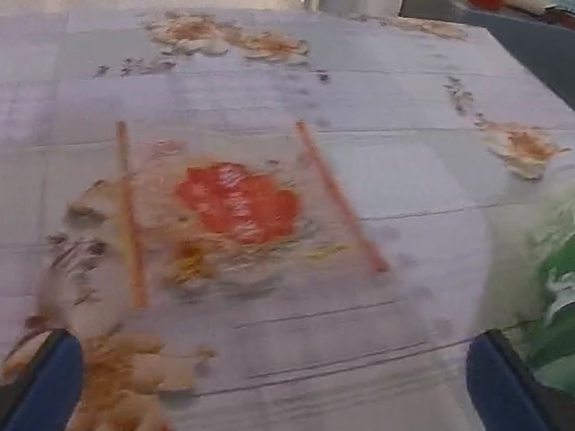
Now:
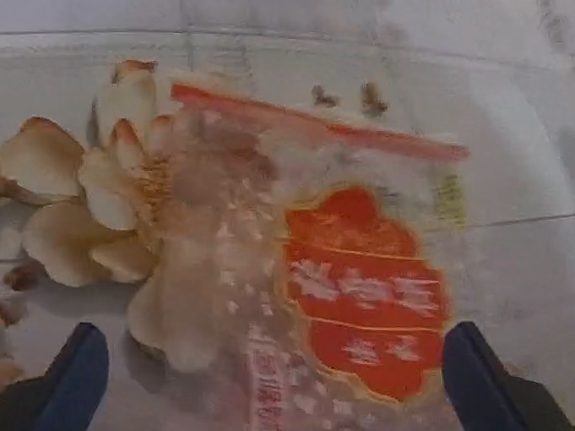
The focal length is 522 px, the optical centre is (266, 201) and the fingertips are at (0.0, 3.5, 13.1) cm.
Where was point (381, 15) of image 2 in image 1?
[312, 114]
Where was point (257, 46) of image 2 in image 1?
[230, 140]
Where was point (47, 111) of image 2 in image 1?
[107, 177]
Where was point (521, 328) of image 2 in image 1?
[415, 272]
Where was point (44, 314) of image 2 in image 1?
[110, 264]
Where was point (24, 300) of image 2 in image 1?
[98, 259]
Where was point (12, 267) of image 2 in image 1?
[90, 245]
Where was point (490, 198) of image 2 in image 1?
[392, 205]
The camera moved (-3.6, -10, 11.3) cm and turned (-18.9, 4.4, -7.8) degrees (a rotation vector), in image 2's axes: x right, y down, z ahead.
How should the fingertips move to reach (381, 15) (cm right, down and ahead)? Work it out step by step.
Same point in image 1: (312, 114)
Lens distortion: too large to triangulate
Depth by eye ≈ 26.0 cm
Right of the camera ≈ 6.1 cm
Down from the camera ≈ -9.9 cm
From the fingertips = (right, down, depth) − fingertips = (6.1, -9.9, 26.0) − (0.0, 3.5, 13.1) = (6.1, -13.4, 12.9) cm
If I closed now, would that point be between the fingertips? no
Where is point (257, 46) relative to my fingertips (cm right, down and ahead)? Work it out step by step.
Same point in image 1: (230, 140)
Lens distortion: small
Corrected for the turn = (230, 140) rotated by (18.9, -4.4, 7.8) degrees = (206, -58)
Disparity in y = -58 − 46 = -104 px
Pixels from centre = -58 − 201 = -259 px
Depth = (focal length × move down − pixels from centre × move ahead) ÷ disparity = (522 × (-10) − (-259) × 11.3) ÷ (-104) = (-5220 − (-2926.7)) ÷ (-104) = -2293.3 ÷ (-104) = 22.1 cm
Right of the camera ≈ -0.4 cm
Down from the camera ≈ -6.7 cm
From the fingertips = (right, down, depth) − fingertips = (-0.4, -6.7, 22.1) − (0.0, 3.5, 13.1) = (-0.4, -10.2, 9.0) cm
If I closed now, would that point be between the fingertips? no
